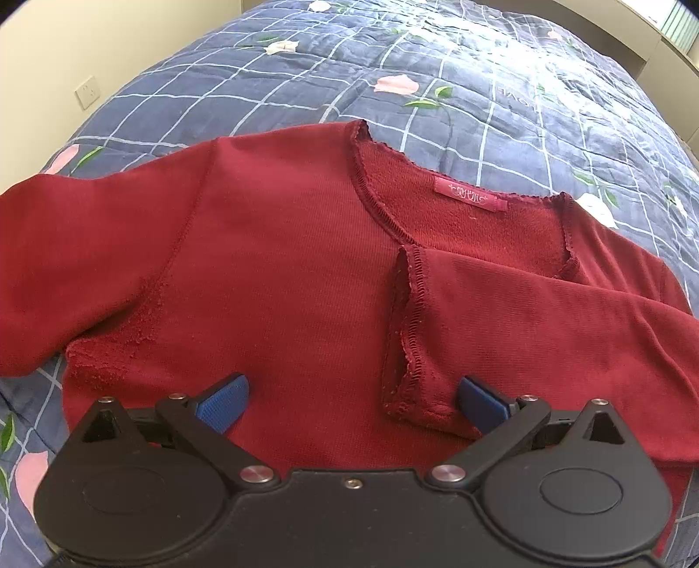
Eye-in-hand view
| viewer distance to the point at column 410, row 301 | 15.2 centimetres |
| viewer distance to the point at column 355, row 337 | 15.6 centimetres |
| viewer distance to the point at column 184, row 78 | 26.1 centimetres |
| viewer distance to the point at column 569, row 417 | 8.3 centimetres |
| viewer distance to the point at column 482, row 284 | 16.7 centimetres |
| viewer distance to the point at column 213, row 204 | 18.0 centimetres |
